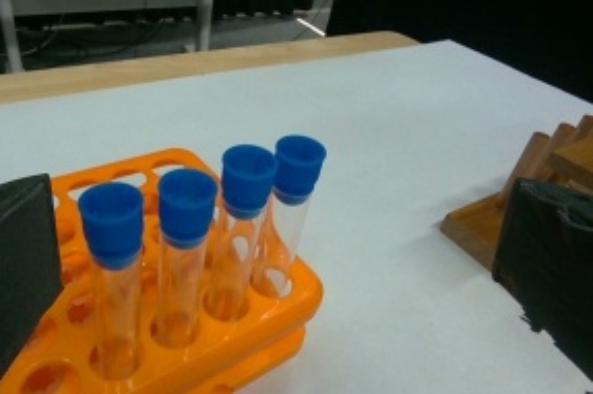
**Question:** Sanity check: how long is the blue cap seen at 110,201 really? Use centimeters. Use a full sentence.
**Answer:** Tip to tip, the blue cap seen at 110,201 measures about 2.2 centimeters.

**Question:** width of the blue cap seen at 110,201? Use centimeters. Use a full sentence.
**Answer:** The blue cap seen at 110,201 is approximately 1.4 centimeters in width.

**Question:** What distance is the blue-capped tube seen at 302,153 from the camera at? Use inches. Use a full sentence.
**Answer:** The blue-capped tube seen at 302,153 appears at a camera distance of 5.8 inches.

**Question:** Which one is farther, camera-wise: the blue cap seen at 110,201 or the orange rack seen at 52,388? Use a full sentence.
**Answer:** From the camera's viewpoint, the farther of the blue cap seen at 110,201 and the orange rack seen at 52,388 is the orange rack.

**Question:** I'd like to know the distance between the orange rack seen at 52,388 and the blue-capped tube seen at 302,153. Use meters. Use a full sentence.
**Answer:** distance from the orange rack seen at 52,388 to the blue-capped tube seen at 302,153 is roughly 0.111 meters

